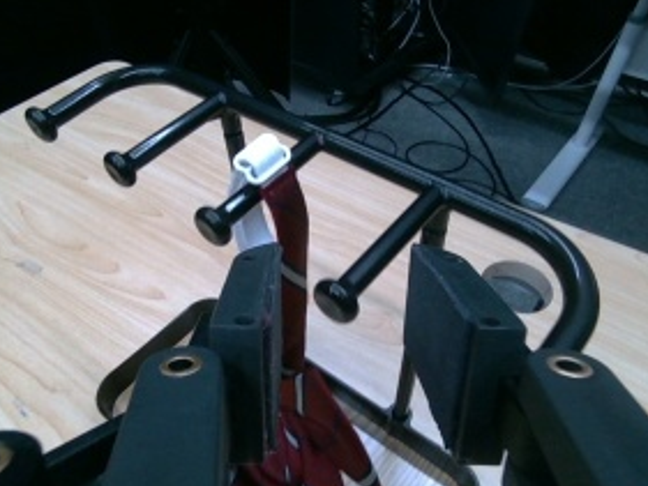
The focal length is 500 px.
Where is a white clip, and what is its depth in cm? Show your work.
Position in the image: (261, 160)
Endpoints: (242, 176), (280, 143)
Size in the image = √((280 − 242)² + (176 − 143)²) = 50 px
Actual size ≈ 1.5 cm
Depth = focal length × actual size ÷ size in the image = 500 × 1.5 ÷ 50 = 15.0 cm
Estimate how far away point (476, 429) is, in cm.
7.9
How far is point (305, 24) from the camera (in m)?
1.54
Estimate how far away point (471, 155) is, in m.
1.51
